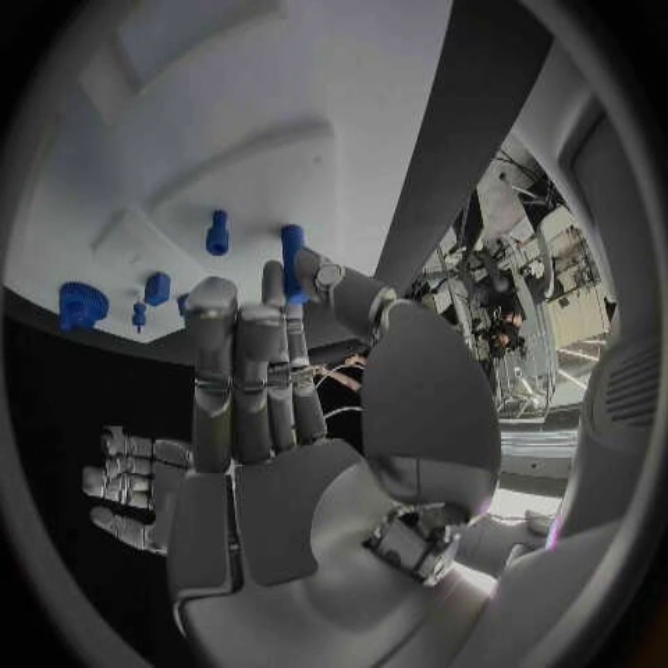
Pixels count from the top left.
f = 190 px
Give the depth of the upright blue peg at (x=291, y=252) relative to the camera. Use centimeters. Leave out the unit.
12.2
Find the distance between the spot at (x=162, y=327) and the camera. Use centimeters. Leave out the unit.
21.7
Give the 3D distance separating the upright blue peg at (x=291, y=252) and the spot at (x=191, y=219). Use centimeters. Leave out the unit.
7.1
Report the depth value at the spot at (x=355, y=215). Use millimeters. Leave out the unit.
138
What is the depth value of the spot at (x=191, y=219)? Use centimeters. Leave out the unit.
9.1
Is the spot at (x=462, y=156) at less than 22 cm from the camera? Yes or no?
Yes.
